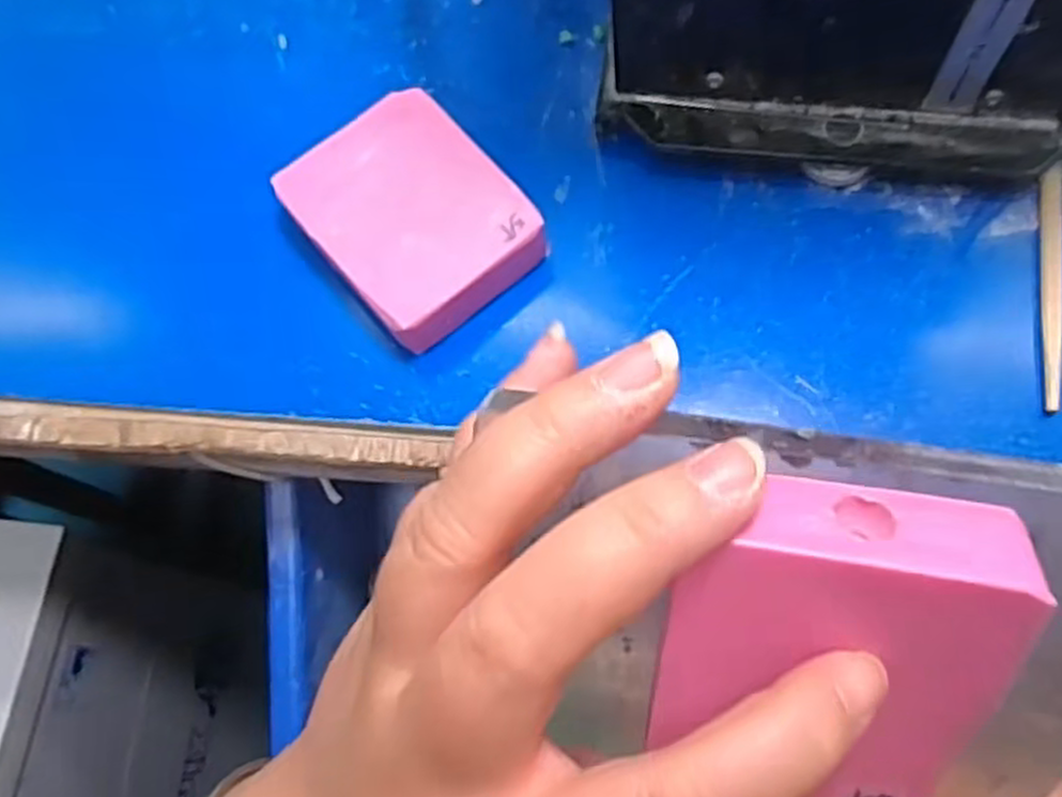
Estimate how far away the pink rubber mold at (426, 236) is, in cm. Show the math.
Opposite edges: (337, 130), (487, 306)
Real size ≈ 7.4 cm
Apparent size = √((487 - 337)² + (306 - 130)²) = 231 px
Focal length ≈ 820 px
Depth = focal length · real size / apparent size = 820 · 7.4 / 231 = 26.3 cm
